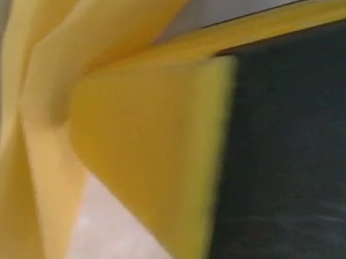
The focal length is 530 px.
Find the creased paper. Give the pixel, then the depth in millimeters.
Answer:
(23, 242), 111 millimeters

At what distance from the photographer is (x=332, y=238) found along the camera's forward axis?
0.075m

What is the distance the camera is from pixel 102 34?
0.354 feet

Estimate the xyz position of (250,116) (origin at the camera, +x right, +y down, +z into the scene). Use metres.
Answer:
(0.010, -0.002, 0.071)

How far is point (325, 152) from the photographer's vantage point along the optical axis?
2.82 inches

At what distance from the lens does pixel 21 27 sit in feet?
0.331

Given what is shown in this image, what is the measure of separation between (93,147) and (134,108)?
0.018 m

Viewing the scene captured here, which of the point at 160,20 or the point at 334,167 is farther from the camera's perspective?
the point at 160,20

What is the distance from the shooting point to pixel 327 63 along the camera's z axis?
0.070 meters

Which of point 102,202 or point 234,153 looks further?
point 102,202

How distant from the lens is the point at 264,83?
0.070 metres

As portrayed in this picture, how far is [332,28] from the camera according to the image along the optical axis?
6.9 cm

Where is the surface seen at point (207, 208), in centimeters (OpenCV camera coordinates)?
(0.5, 1.1, 7.5)

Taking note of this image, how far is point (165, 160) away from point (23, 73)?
4.0cm

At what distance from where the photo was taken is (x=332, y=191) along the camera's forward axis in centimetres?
7.3

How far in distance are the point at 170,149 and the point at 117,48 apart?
0.041 meters

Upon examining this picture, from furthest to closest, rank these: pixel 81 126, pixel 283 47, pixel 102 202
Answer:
pixel 102 202 → pixel 81 126 → pixel 283 47
